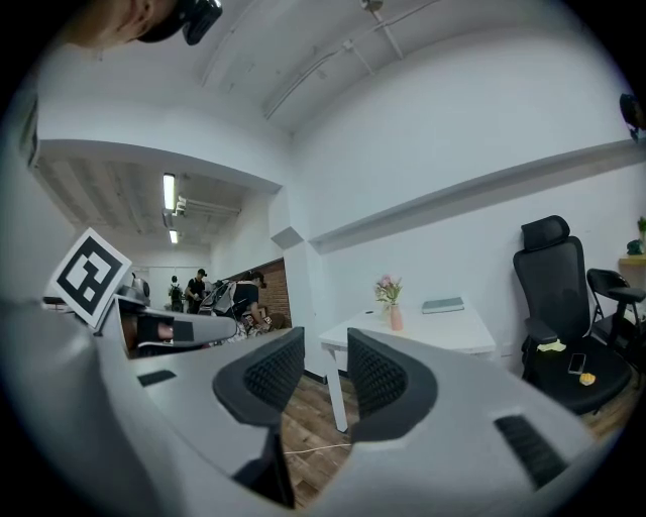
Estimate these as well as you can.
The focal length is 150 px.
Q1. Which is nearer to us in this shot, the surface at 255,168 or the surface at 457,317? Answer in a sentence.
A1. The surface at 457,317 is closest.

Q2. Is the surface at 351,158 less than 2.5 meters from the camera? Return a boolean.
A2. True

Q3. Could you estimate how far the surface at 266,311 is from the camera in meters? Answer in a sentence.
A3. It's roughly 2.42 meters from the lens.

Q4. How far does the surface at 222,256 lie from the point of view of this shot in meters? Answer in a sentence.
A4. I'd estimate 4.11 meters.

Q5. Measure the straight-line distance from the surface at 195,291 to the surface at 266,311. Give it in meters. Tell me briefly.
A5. Close to 2.25 meters.

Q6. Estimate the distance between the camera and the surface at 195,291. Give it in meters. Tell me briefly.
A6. Roughly 3.02 meters from the viewpoint.

